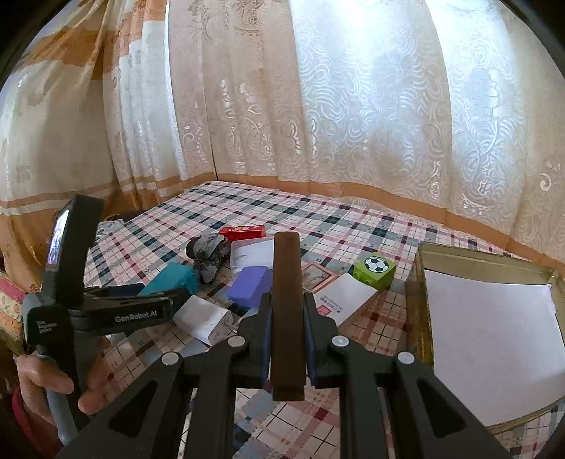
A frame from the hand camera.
The gold tin at <420, 282> — depth?

6.6 in

Who is nearer to the camera, the brown brush at <287, 311> or point <283, 143>?

The brown brush at <287, 311>

depth from camera for the plaid cloth at <282, 219>

14.9 in

So how far away from us is point <389, 214> in this picture?

14.3 in

depth from camera for point <336, 373>

2.6 in

